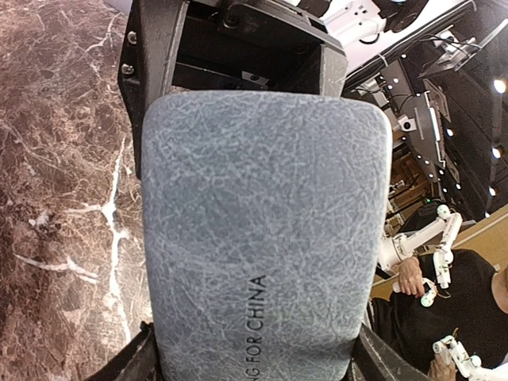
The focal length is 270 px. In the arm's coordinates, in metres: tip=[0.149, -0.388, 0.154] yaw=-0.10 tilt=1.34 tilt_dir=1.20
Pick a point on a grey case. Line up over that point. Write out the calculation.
Grey case: at (265, 184)
Going straight down, the gripper lands at: (253, 335)
Error right in the picture ~ -0.042 m (as if seen from straight overhead; perspective puts the point's pixel right of the landing spot)
Error up in the picture ~ 0.018 m
Picture right, in the arm's axes = (cos(yaw), sin(yaw)) = (cos(-0.10), sin(-0.10)) = (0.995, -0.100)
Picture up, in the arm's axes = (-sin(yaw), cos(yaw)) = (0.100, 0.995)
Move = error right * picture right + error up * picture up = -0.042 * (0.995, -0.100) + 0.018 * (0.100, 0.995) = (-0.040, 0.022) m
Goal = tip + move = (0.149, -0.388) + (-0.040, 0.022) = (0.109, -0.366) m
Length of the move = sqrt((-0.040)**2 + 0.022**2) = 0.046 m
Lined up before moving (within 0.02 m)? 0.046 >= 0.02, so no
